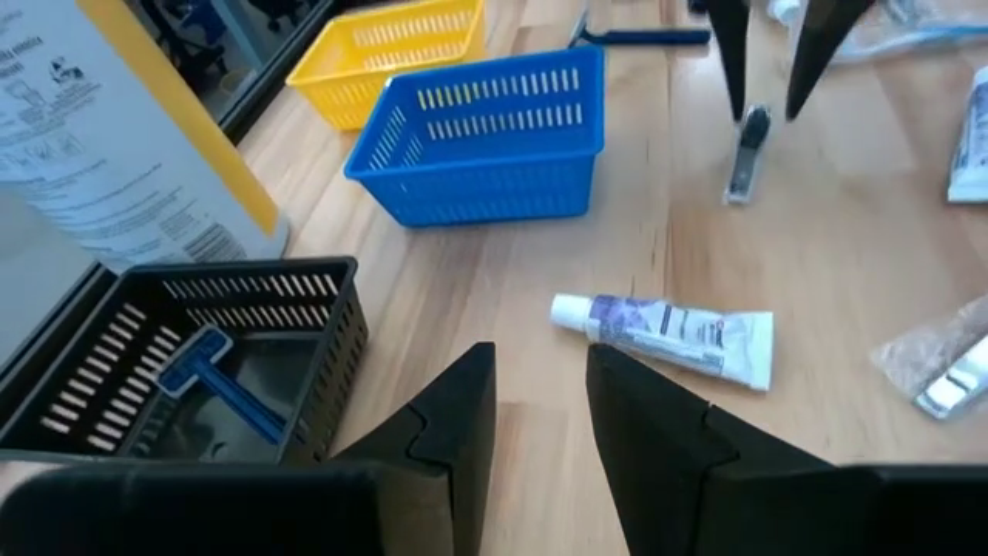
Question: Forward distance along the gripper's axis, fingertips to the blue razor near (224, 383) in centimetres?
Answer: 13.6 centimetres

Question: How far sideways must you move the gripper to be aligned with the blue razor near (224, 383) in centimetres?
Answer: Left: 15.8 centimetres

Question: Determine the vertical component, in the gripper camera image, of the blue razor near (224, 383)'s offset from the gripper's pointing line. Answer in centimetres.
Answer: Down: 8.7 centimetres

